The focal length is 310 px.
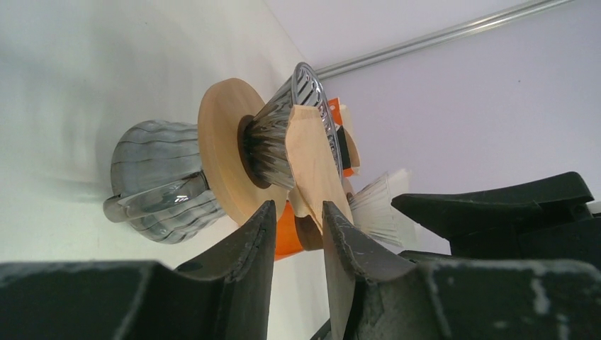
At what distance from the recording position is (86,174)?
0.714 ft

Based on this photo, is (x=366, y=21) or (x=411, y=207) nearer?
(x=411, y=207)

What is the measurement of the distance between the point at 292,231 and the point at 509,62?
32.86 inches

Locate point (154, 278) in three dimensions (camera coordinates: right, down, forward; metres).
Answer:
(-0.016, 0.012, 0.034)

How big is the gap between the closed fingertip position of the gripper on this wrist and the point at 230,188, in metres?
0.067

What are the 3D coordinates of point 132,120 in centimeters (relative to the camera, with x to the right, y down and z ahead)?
(-15.0, -4.5, 26.8)

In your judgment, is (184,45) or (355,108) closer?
(184,45)

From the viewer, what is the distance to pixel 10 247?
0.555 feet

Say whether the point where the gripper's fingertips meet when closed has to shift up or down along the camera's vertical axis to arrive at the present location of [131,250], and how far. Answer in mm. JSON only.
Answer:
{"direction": "down", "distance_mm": 45}

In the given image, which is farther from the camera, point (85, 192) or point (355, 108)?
point (355, 108)

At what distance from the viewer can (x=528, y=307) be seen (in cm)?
3.1

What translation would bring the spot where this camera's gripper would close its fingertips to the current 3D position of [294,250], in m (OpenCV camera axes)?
(-0.008, 0.084, 0.240)

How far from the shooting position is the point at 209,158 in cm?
19.1

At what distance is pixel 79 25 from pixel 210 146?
16.1 centimetres

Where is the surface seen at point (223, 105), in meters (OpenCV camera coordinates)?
(-0.055, -0.046, 0.211)

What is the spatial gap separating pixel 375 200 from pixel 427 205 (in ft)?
0.440

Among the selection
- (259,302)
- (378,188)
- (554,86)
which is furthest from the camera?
(554,86)

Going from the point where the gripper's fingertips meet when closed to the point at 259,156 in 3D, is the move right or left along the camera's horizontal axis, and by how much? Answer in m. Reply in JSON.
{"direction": "left", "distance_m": 0.029}

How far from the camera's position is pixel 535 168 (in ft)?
2.552

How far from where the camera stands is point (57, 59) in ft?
0.706

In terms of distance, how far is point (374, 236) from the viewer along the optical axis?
0.362 m

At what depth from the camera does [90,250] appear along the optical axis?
0.209 m

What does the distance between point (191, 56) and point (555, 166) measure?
2.895ft

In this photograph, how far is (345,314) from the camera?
0.069m

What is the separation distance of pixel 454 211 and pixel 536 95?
81.1 centimetres

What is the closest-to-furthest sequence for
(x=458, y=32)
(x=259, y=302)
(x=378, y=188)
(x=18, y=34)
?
(x=259, y=302) < (x=18, y=34) < (x=378, y=188) < (x=458, y=32)

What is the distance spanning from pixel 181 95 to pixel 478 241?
322mm
